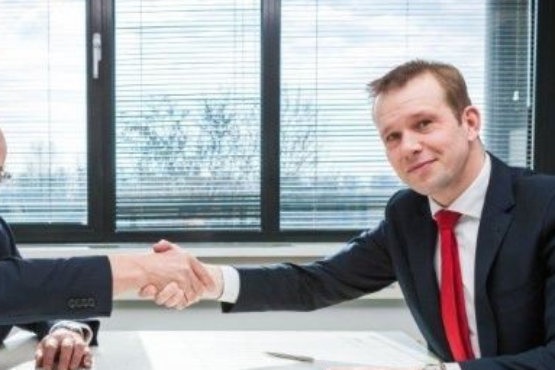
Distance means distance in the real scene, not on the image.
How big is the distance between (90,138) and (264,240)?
913mm

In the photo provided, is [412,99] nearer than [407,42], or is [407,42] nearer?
[412,99]

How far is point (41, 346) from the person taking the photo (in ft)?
4.97

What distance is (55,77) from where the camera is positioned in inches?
127

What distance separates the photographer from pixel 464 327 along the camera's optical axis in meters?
1.63

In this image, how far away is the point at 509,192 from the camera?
1607 millimetres

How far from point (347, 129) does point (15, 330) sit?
1825 millimetres

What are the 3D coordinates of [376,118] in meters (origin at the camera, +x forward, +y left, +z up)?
(1.78, -0.23, 0.16)

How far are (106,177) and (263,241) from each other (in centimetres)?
77

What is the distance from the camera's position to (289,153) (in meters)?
3.35

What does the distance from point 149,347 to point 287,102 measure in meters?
1.82

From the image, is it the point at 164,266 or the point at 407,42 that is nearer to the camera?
the point at 164,266

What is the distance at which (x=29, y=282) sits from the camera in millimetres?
1376

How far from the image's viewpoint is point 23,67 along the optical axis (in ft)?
10.5

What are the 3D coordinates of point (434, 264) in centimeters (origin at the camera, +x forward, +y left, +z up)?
(171, -36, -18)

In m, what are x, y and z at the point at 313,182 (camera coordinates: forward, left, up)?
(3.36, -0.16, 0.01)

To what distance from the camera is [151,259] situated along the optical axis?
1.72 meters

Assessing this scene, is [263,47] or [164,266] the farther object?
[263,47]

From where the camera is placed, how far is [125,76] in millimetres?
3257

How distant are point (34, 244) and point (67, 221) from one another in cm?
18

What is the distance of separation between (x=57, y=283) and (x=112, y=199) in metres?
1.91
